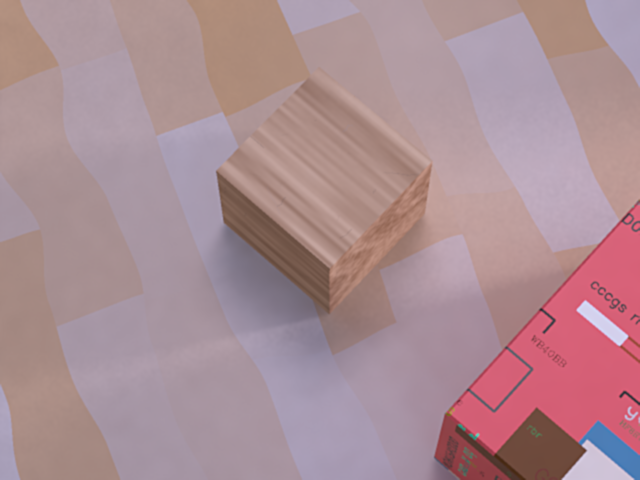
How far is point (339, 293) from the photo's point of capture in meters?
0.556

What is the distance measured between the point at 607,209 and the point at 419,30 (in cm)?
8.2

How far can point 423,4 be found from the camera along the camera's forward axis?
59.8 cm

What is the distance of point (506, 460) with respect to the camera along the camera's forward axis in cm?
49.5

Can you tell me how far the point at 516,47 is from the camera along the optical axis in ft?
1.945

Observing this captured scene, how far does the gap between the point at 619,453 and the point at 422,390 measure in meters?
0.078

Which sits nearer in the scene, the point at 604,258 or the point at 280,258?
the point at 604,258

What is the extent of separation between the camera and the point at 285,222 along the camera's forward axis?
0.528m

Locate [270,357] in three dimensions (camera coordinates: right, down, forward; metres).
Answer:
(-0.015, 0.035, 0.560)

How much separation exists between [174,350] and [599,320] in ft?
0.424

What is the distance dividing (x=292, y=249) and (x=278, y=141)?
3.1 cm

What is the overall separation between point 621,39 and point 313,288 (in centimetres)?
12.9

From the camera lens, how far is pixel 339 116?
1.767ft

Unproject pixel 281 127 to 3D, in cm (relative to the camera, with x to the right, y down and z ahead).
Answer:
(-1.1, -3.2, 53.8)

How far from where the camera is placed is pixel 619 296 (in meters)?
0.510

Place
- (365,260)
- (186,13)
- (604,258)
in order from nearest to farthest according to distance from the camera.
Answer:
(604,258), (365,260), (186,13)

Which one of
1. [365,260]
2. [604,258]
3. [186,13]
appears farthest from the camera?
[186,13]

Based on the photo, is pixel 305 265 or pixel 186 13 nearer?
pixel 305 265

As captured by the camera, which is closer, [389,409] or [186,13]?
[389,409]

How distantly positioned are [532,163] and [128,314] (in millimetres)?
131

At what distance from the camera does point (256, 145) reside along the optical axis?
536 mm

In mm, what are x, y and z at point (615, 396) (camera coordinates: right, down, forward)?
(78, 41, 501)

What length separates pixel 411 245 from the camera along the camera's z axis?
22.50 inches
